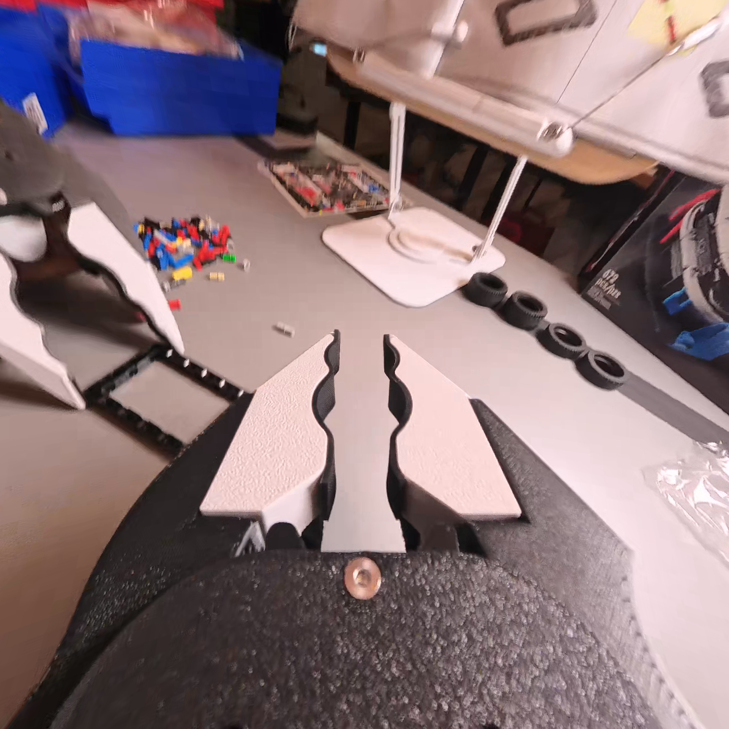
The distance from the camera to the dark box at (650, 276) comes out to 34.3 cm.
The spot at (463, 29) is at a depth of 23.6 cm.
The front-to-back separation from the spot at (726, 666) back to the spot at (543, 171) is 119.3 cm.
